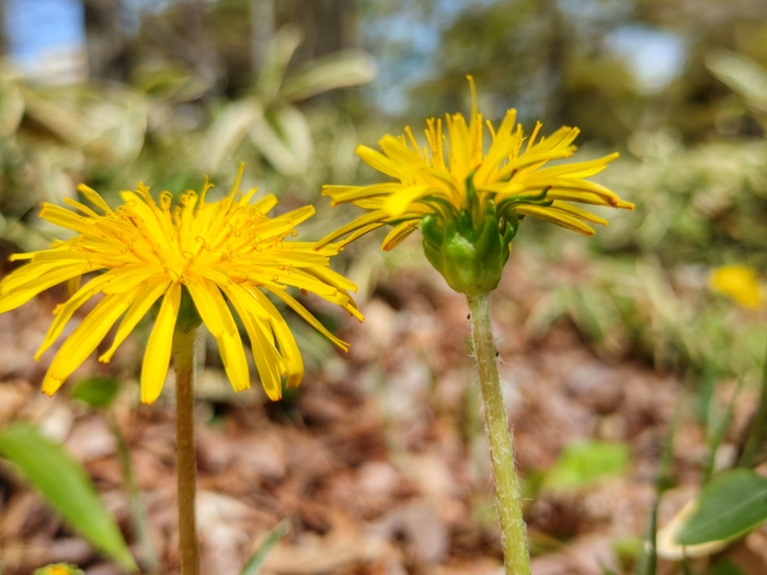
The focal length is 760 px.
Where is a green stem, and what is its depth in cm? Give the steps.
Position in the image: (500, 439)
Endpoints: (476, 297), (519, 573)
Size in pixels = √((519 − 476)² + (573 − 297)²) = 279 px
Physical size ≈ 3.4 cm
Depth = focal length × physical size / size in pixels = 760 × 3.4 / 279 = 9.3 cm
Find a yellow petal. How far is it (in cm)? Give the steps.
Position in the image: (160, 346)
Endpoints: (147, 402), (175, 284)
Size in pixels = √((175 − 147)² + (402 − 284)²) = 121 px
Physical size ≈ 1.4 cm
Depth = focal length × physical size / size in pixels = 760 × 1.4 / 121 = 8.8 cm
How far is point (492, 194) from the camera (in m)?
0.092
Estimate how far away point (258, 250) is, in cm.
10.0
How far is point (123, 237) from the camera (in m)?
0.097
